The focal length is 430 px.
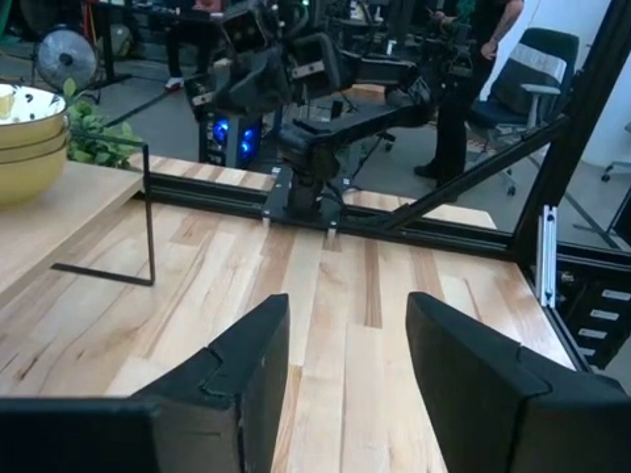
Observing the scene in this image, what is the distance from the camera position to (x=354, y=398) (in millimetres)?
431

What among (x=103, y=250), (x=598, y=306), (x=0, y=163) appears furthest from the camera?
(x=598, y=306)

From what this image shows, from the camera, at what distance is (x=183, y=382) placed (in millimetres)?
62

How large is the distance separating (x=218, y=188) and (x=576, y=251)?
638 mm

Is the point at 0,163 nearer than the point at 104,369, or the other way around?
the point at 0,163

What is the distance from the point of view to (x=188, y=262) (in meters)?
0.593

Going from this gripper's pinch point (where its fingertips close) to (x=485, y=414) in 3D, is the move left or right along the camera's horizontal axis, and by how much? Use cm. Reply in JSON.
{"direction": "right", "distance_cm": 1.8}

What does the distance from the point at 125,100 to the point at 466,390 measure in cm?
440.7

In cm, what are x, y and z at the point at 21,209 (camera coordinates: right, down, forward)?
(-25.6, -2.3, 36.6)

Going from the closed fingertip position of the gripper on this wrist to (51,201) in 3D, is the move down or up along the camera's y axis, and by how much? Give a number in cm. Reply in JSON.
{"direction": "up", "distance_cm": 5.2}

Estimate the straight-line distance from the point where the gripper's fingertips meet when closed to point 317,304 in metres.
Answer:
0.449

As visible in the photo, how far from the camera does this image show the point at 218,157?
260.3 centimetres

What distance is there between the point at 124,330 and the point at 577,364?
54.0cm

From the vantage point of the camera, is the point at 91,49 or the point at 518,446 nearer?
the point at 518,446

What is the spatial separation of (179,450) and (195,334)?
463mm

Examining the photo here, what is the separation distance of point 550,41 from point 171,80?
3509 millimetres

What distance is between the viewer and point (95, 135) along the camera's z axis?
0.543 meters

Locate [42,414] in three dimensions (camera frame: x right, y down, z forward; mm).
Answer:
(-23, 15, 35)

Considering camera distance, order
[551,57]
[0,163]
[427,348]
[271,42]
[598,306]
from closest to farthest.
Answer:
[427,348]
[0,163]
[271,42]
[598,306]
[551,57]

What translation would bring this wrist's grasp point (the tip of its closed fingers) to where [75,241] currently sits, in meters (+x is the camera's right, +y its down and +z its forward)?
(-0.212, -0.016, 0.247)

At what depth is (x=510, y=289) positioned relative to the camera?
645mm

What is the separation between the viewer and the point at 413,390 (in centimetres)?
45.0

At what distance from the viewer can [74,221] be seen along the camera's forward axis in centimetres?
36.4

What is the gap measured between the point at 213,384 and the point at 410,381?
438mm

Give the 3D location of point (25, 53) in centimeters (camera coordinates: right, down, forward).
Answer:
(-278.7, -176.4, 405.0)

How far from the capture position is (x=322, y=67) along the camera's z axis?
0.456m

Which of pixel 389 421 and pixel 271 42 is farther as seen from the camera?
pixel 271 42
